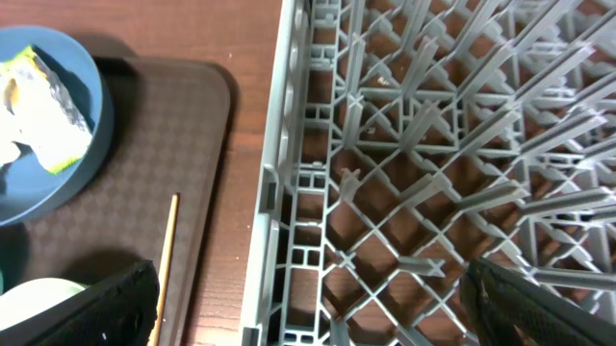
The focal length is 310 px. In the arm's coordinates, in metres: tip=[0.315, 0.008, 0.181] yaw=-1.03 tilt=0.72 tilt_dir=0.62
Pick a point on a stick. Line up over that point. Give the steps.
Stick: at (163, 264)
Spot straight below the gripper: (320, 273)
Error right in the picture: about -0.144 m
Error up in the picture: about 0.007 m
Picture right, in the arm's axes = (cos(yaw), sin(yaw)) = (cos(-1.03), sin(-1.03)) = (0.515, -0.857)
Picture up, in the arm's axes = (-sin(yaw), cos(yaw)) = (0.857, 0.515)
Move = error right * picture right + error up * picture up = -0.144 * (0.515, -0.857) + 0.007 * (0.857, 0.515) = (-0.068, 0.127) m
Goal = tip + move = (0.315, 0.008) + (-0.068, 0.127) = (0.247, 0.135) m
Length of the move = sqrt((-0.068)^2 + 0.127^2) = 0.144 m
Lined up before moving (within 0.02 m)? 0.144 >= 0.02, so no
